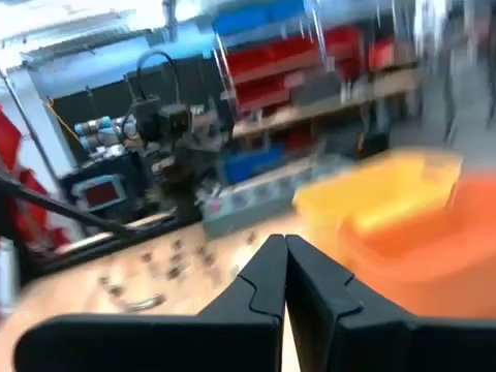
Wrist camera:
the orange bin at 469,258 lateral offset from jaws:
right: 0.16m
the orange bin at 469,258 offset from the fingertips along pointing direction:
0.13m
